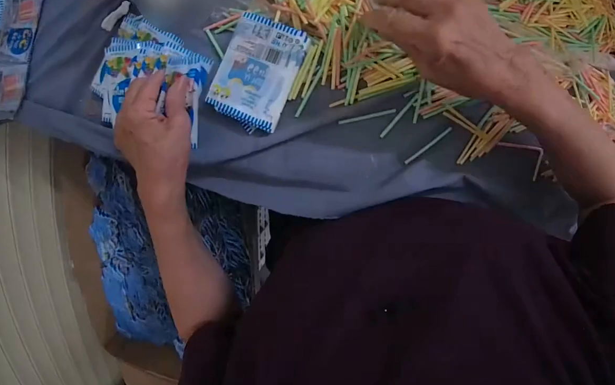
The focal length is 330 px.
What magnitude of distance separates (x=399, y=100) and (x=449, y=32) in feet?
0.432

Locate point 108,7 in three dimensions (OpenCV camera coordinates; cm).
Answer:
(-29.0, -24.0, 33.5)

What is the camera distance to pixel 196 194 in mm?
556

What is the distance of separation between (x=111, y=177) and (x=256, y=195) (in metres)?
0.489

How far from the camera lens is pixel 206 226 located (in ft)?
1.879

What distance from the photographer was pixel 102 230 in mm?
677

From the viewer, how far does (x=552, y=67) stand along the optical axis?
0.872 feet

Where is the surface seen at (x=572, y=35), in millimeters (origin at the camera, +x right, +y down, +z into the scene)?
(309, -181, 255)

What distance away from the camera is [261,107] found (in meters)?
0.320

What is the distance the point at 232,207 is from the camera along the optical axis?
54.5 cm

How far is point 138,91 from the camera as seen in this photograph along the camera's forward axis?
0.273m

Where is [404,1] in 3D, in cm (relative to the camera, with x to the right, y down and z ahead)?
(6.9, -14.1, 20.2)

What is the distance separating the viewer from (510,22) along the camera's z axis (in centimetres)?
26.4

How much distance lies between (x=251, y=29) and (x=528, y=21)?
304mm

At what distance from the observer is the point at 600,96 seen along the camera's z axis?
0.269 m

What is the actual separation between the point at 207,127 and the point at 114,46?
0.156 metres
